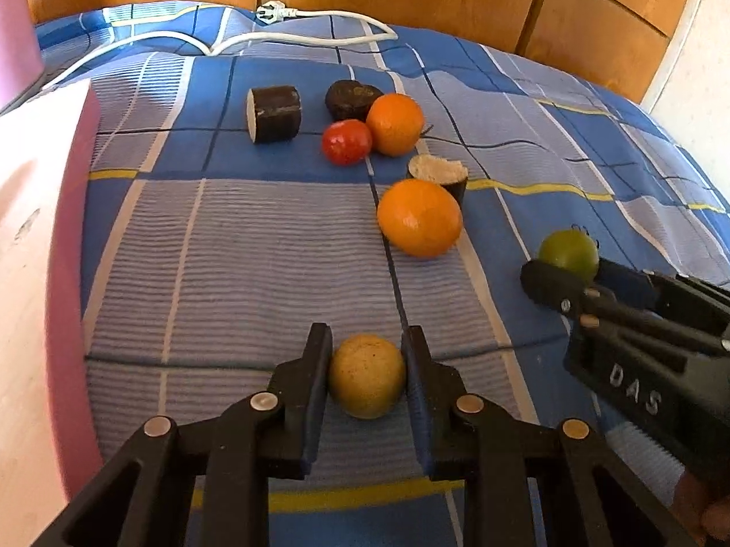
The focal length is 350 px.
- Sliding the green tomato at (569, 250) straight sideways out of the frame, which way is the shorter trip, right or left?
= right
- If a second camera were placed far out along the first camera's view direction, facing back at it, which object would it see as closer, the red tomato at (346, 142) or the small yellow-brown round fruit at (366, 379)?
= the red tomato
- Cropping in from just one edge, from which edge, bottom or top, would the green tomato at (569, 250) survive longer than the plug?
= top
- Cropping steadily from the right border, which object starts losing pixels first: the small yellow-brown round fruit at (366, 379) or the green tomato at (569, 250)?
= the green tomato
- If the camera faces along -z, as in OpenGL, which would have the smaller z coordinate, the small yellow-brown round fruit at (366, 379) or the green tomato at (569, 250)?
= the green tomato
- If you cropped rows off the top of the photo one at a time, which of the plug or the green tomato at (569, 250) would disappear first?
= the plug
